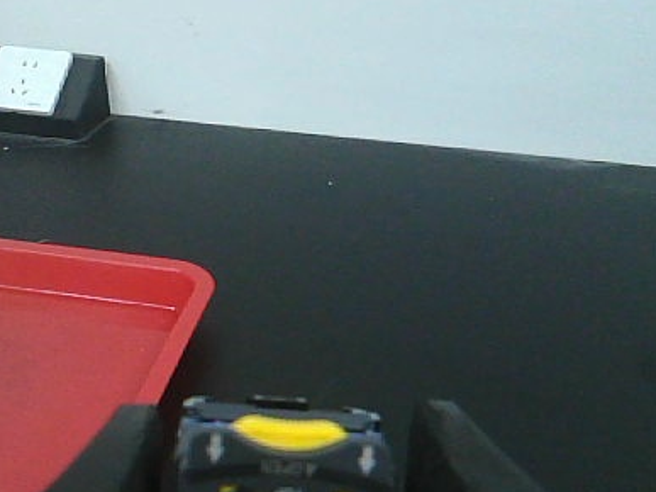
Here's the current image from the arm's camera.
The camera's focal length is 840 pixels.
(1) Given 600 mm, is point (365, 7) nearer the camera than that?
Solution: no
(2) Would you say point (650, 184) or point (117, 314) is farther from the camera? Answer in a sentence.
Solution: Ranking point (650, 184) and point (117, 314) by depth, the farther comes out as point (650, 184).
(3) Of point (333, 316) and point (192, 212), which one is farther from the camera? Answer in a sentence.
Solution: Of point (192, 212) and point (333, 316), the more remote from the camera is point (192, 212).
